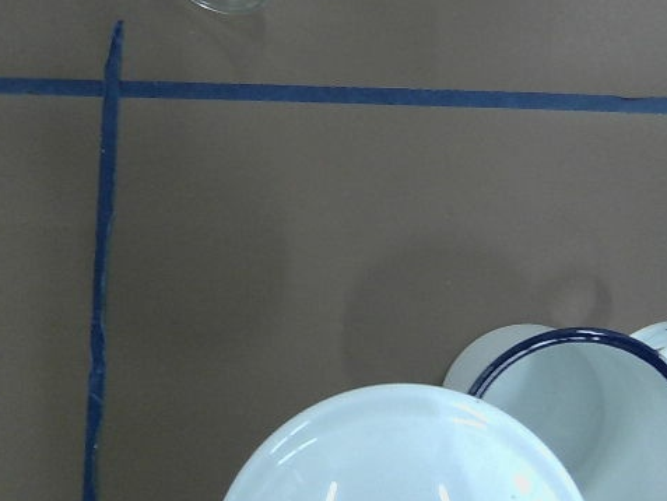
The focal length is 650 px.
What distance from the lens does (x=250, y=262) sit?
0.374m

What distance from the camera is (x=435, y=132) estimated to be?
37.0 cm

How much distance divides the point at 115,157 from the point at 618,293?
299 millimetres

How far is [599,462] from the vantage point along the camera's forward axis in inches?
12.20

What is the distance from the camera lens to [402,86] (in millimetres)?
371

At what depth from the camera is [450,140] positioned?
0.370 m

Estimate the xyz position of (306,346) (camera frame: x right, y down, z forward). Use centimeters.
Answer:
(-1.5, 5.5, 37.2)

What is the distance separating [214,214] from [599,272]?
8.78 inches

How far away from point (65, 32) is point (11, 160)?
0.079 metres

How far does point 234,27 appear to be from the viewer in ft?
1.232

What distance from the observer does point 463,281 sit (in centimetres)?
36.9

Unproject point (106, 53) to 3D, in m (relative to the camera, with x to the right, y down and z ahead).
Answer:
(-0.129, -0.112, 0.378)

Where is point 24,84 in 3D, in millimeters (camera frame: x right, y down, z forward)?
(-176, -94, 379)

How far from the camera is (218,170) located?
1.230 feet

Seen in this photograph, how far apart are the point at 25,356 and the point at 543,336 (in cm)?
28.5

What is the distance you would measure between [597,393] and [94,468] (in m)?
0.278

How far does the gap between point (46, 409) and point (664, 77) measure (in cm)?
40.1

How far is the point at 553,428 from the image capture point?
33.2 cm
